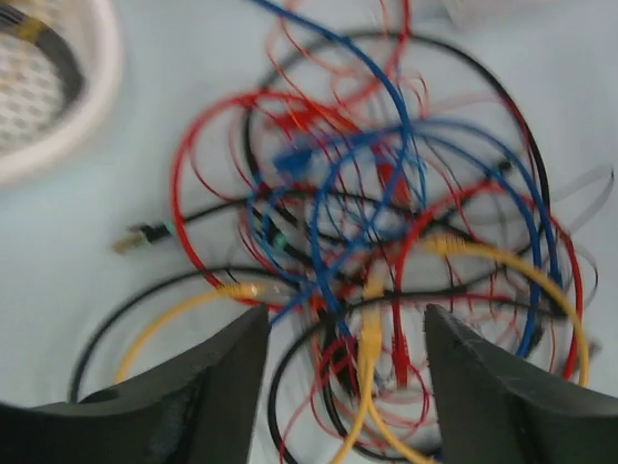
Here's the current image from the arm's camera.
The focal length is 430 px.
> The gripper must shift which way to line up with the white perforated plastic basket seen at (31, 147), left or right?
Left
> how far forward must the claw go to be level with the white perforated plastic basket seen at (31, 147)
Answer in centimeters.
10.2cm
